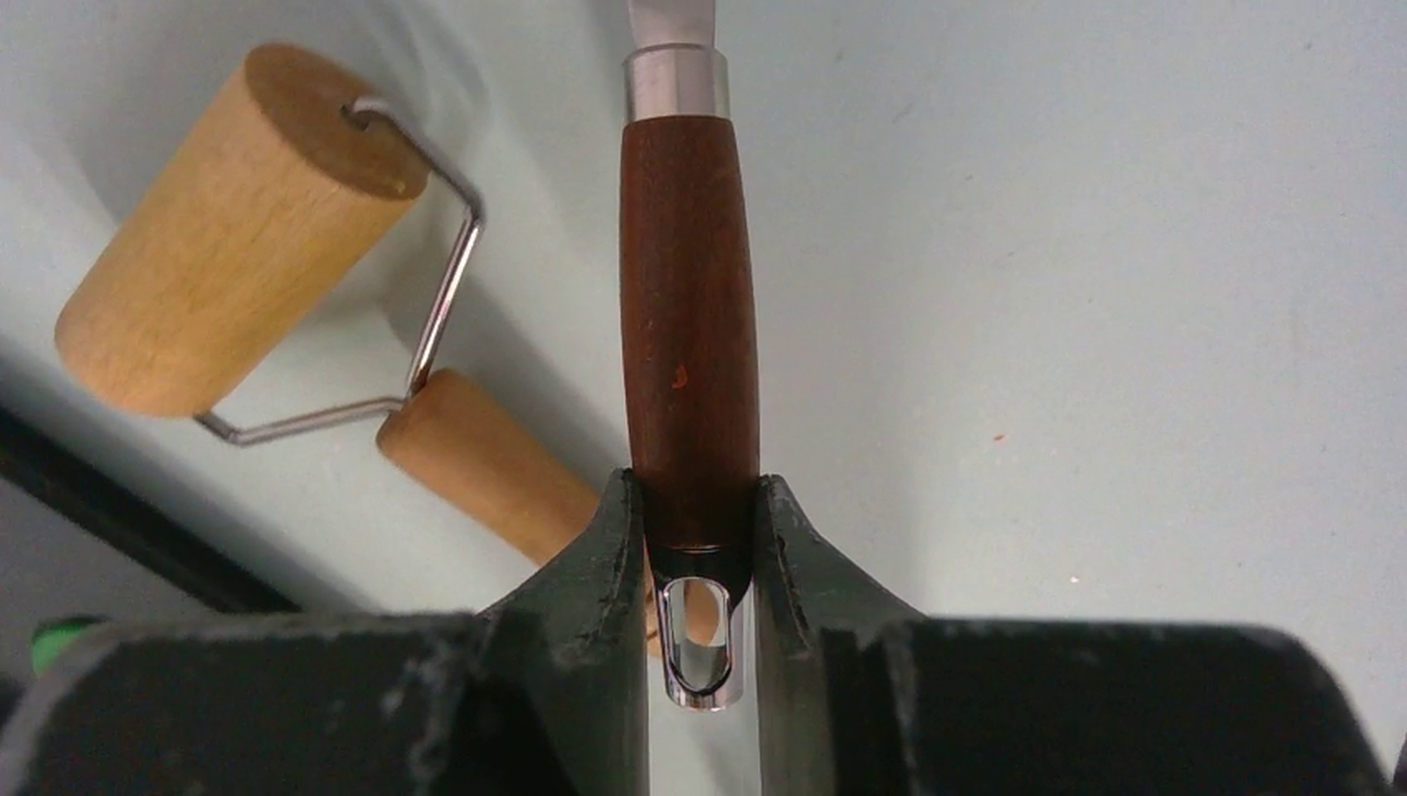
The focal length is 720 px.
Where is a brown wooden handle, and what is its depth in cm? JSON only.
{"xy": [686, 272], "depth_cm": 11.7}
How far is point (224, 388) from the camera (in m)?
0.181
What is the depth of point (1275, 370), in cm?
17.9
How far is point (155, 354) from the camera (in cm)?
16.3
